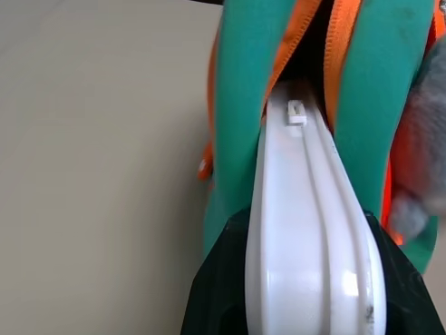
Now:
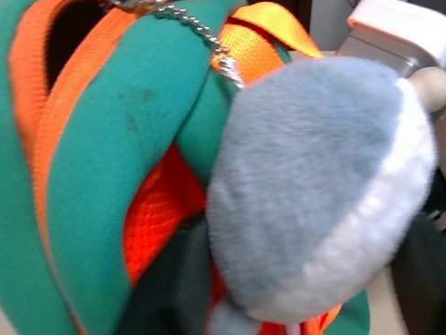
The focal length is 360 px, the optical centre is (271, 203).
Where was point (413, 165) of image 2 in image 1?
out of view
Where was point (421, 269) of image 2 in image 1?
on the gripper
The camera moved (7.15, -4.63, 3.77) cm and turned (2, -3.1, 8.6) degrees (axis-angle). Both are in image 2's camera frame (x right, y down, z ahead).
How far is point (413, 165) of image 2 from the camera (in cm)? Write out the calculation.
Match in image 1: out of view, so can't triangulate
Depth ≈ 8.5 cm
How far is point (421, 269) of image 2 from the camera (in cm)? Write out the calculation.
Match in image 1: it moves with the camera, so can't triangulate
Depth ≈ 8.0 cm
